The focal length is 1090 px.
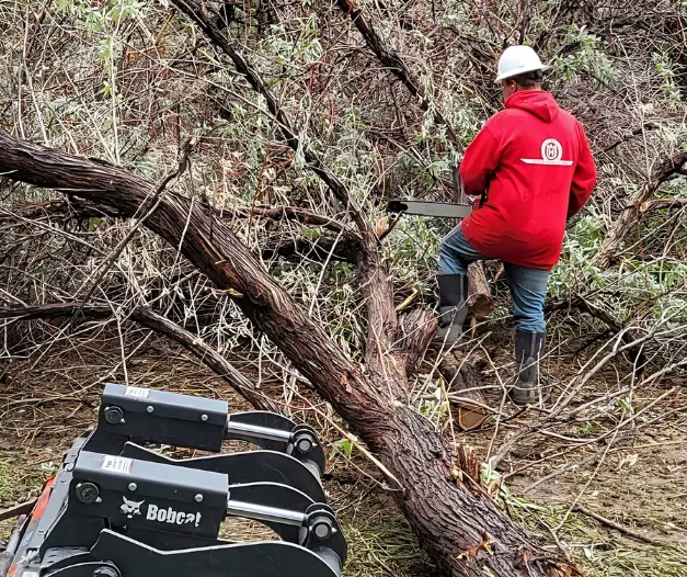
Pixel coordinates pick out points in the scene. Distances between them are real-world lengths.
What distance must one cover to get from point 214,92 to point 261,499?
156 inches

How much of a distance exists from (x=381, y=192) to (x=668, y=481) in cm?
305

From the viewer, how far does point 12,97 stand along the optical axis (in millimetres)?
5956

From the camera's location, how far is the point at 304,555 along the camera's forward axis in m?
2.49

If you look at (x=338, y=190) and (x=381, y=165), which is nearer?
(x=338, y=190)

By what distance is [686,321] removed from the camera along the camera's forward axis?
7.08 metres

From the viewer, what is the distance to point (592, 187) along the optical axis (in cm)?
681

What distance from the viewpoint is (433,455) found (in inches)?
169

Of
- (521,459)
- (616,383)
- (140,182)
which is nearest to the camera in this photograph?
(140,182)

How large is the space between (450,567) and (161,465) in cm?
140

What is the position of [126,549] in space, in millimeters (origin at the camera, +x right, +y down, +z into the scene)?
(-504, 605, 2511)

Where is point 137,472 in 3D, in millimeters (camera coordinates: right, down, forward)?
(-498, 443, 2613)

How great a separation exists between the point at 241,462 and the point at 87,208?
2169 mm

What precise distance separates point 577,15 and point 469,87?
1215 millimetres

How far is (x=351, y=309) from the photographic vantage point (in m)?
6.04

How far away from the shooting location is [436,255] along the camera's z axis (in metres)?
7.14

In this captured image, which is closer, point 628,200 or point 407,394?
point 407,394

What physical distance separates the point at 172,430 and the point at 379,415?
1.40m

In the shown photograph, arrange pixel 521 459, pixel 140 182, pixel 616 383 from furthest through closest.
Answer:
pixel 616 383, pixel 521 459, pixel 140 182

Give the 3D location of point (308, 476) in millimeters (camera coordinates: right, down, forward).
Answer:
(-107, 572, 3312)

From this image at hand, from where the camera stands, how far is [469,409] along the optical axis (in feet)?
20.3

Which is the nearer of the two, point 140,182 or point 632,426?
point 140,182

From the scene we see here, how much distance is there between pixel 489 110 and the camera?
780cm
